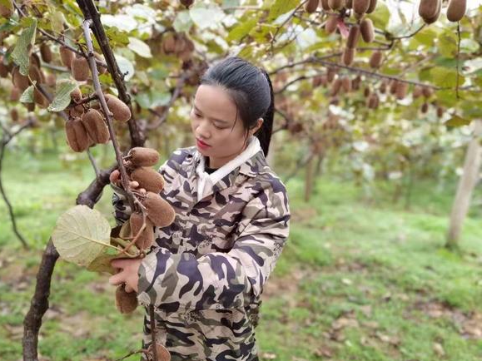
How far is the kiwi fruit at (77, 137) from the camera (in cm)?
73.2
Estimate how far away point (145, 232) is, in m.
0.69
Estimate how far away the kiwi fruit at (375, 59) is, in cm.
164.1
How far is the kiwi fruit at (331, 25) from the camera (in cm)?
118.0
